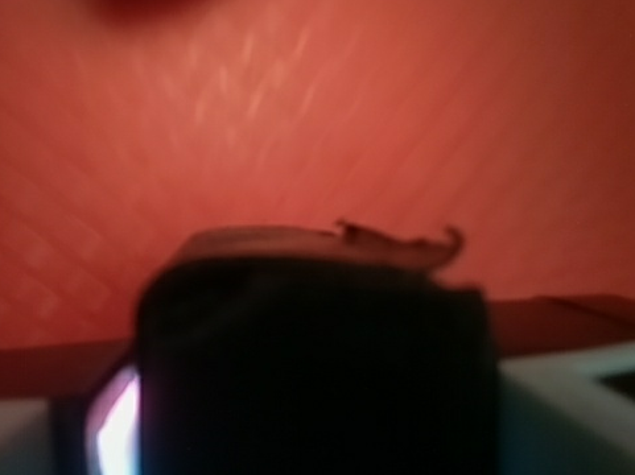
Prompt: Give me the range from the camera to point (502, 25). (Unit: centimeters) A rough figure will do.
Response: ~11 centimeters.

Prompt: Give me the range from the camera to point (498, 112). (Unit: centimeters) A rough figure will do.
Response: ~11 centimeters.

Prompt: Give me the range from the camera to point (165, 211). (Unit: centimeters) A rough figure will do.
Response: ~10 centimeters.

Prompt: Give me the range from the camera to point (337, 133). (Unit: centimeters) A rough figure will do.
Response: ~10 centimeters.

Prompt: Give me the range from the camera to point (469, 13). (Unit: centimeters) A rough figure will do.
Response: ~11 centimeters.

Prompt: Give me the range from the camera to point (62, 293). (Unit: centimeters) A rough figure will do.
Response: ~9 centimeters.

